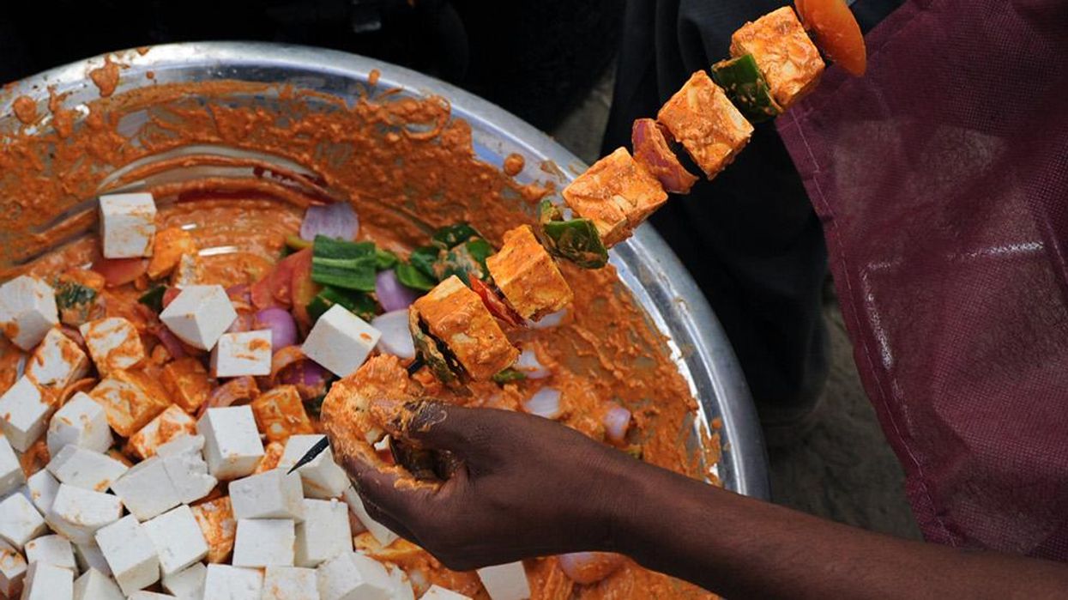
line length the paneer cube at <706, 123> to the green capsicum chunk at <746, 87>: 0.03 m.
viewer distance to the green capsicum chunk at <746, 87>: 0.85 m.
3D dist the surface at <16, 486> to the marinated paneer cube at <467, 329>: 0.33 m.
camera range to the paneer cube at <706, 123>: 0.84 m.
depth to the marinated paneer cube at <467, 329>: 0.80 m.
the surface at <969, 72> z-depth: 0.88 m.
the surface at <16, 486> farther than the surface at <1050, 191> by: 0.14 m.
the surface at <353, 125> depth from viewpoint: 1.05 m.
